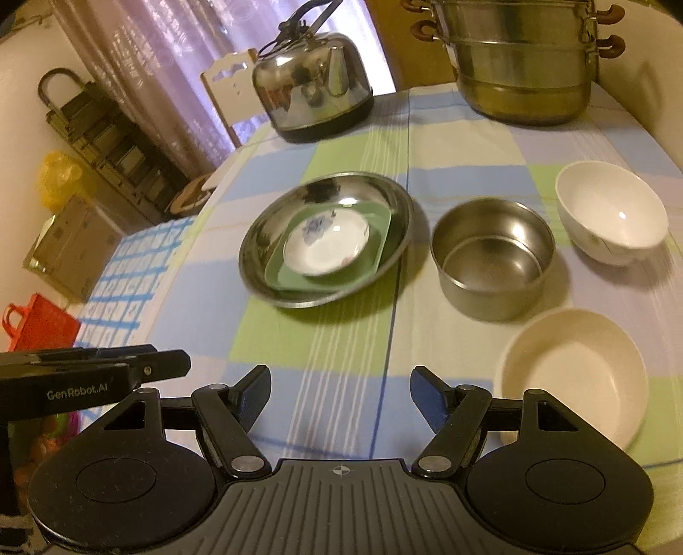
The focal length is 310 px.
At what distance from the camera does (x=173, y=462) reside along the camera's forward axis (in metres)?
0.052

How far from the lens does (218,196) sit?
56.6 cm

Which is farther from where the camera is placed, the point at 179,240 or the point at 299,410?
the point at 179,240

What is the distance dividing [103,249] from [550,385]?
1.801 meters

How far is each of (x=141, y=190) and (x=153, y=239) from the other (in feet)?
3.157

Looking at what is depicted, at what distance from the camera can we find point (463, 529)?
0.038 metres

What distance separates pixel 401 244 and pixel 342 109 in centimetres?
36.5

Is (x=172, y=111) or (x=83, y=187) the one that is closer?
(x=83, y=187)

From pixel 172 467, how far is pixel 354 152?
0.524 meters

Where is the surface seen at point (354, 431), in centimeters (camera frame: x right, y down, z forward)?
(1.2, 11.1, 24.3)

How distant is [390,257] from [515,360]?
0.481 feet

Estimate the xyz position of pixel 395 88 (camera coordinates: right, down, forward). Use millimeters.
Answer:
(126, -469, 609)

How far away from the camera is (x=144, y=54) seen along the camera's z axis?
3.910ft

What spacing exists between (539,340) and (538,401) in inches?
6.08

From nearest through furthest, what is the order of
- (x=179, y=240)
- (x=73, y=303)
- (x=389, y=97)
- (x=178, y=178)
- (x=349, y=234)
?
(x=349, y=234), (x=389, y=97), (x=179, y=240), (x=73, y=303), (x=178, y=178)

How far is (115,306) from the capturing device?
1.042 m

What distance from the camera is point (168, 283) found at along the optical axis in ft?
1.506

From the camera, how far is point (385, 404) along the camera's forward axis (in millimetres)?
248

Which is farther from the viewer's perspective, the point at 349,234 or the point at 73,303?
the point at 73,303

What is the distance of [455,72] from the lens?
0.422 meters

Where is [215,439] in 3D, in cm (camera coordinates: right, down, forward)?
(-2.8, 3.3, 6.4)

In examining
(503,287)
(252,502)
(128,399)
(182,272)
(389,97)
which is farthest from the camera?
(389,97)

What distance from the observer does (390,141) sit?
1.575 ft
